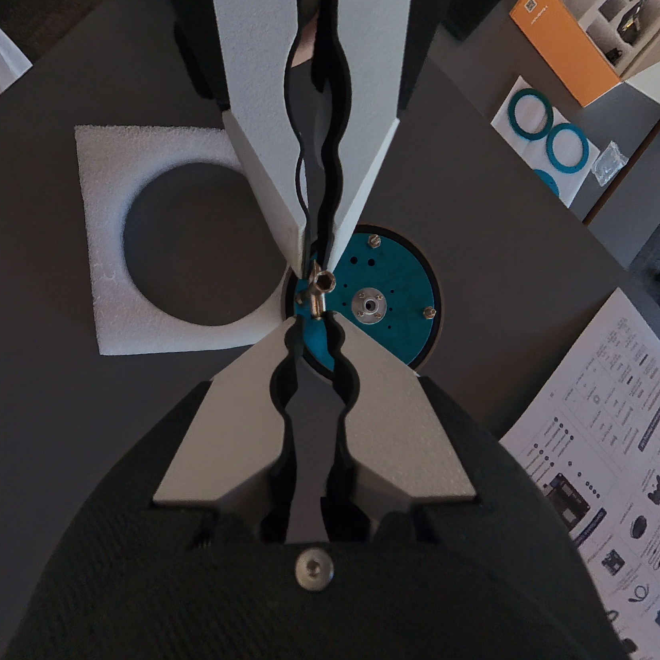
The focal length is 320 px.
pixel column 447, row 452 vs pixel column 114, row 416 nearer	pixel column 447, row 452
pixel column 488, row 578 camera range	0.05 m
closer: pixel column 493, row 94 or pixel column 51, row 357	pixel column 51, row 357
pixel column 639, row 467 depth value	0.23 m
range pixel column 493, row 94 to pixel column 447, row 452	0.97 m
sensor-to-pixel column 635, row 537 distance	0.22 m
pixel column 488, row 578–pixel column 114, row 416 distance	0.19 m
